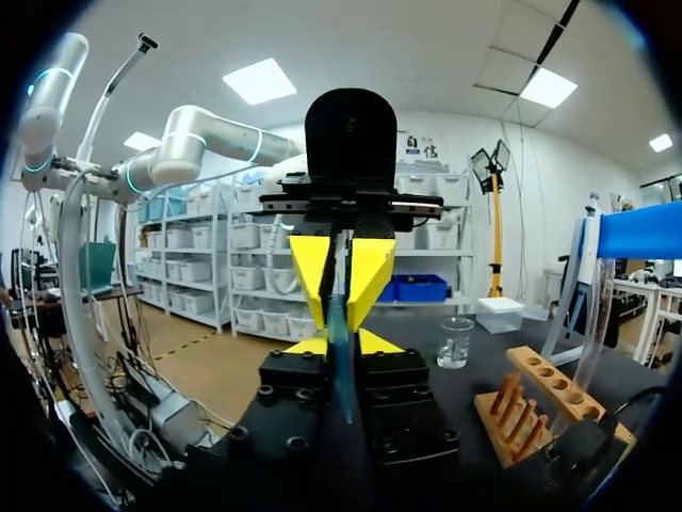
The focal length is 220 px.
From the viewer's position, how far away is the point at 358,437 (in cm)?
18.9

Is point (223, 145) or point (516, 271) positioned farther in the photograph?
point (516, 271)

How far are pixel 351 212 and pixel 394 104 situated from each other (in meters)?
2.681

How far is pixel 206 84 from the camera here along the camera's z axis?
1544 millimetres

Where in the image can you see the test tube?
(339,321)

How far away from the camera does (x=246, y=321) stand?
2063 mm

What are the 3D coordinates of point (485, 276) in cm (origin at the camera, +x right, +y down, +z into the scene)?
(150.9, 29.7, 208.1)

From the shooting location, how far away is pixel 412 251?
176.7cm

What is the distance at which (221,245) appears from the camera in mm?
2289

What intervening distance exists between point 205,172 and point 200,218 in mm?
1017

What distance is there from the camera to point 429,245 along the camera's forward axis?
1.755 meters

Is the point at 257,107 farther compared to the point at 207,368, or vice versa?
the point at 257,107

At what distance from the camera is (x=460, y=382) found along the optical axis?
0.280 meters

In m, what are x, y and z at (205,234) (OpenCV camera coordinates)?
(-1.581, -0.170, 2.181)

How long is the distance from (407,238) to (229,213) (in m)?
1.795

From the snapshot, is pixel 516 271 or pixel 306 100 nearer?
pixel 516 271

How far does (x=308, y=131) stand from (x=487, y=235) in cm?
248.9

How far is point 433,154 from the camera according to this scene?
2.225 meters
